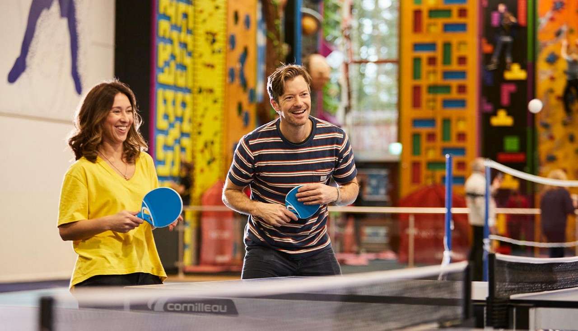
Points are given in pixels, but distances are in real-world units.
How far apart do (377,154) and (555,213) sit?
33.7 feet

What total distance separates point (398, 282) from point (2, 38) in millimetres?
7590

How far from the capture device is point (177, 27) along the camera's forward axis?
11820 millimetres

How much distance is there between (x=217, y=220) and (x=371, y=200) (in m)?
9.74

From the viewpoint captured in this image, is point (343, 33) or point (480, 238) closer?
point (480, 238)

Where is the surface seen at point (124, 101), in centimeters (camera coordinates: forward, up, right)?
(344, 27, -70)

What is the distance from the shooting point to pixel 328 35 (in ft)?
65.0

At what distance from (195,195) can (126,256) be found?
8.87 m

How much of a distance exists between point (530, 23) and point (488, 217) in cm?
790

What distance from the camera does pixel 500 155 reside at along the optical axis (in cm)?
1535

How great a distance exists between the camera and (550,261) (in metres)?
3.91

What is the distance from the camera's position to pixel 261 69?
1420 cm

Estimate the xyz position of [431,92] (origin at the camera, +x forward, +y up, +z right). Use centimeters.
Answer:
(1541, 139, 272)

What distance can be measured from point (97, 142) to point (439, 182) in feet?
40.8

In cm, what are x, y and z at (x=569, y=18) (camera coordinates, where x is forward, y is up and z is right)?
(1570, 284, 544)

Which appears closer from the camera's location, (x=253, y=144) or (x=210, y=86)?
(x=253, y=144)

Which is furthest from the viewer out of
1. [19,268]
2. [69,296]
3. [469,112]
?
[469,112]

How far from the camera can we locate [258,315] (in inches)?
103

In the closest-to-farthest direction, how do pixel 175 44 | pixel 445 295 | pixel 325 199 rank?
pixel 445 295 < pixel 325 199 < pixel 175 44

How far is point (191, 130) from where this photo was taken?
12.3m

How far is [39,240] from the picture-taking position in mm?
10094

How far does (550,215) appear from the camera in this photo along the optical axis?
10828 mm

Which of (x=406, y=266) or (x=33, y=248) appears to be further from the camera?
(x=406, y=266)
